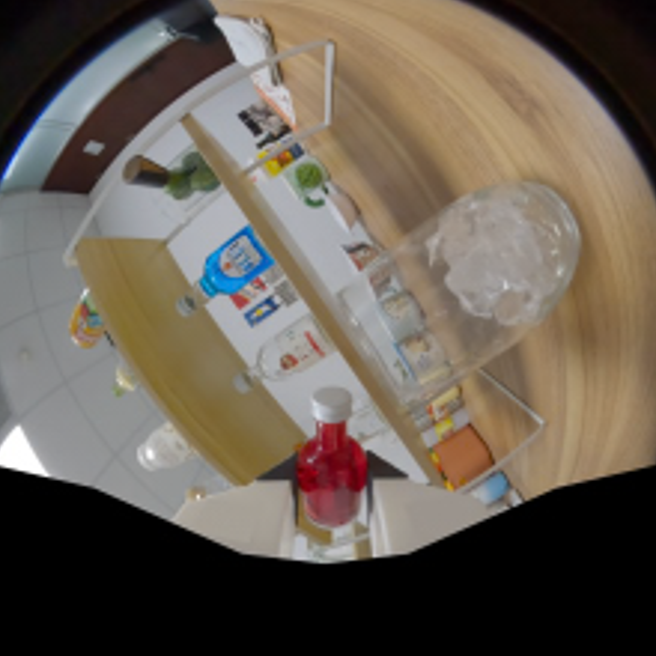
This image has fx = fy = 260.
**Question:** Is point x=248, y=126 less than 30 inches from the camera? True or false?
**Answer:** true

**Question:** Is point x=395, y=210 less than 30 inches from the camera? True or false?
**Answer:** true

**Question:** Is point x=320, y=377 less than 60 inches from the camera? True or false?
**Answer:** false

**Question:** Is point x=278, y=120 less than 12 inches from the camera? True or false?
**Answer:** false

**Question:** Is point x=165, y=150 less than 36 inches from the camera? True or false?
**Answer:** false

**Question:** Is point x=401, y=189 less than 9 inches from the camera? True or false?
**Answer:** false

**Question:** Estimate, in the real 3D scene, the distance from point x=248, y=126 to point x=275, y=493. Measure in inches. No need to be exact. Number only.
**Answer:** 29

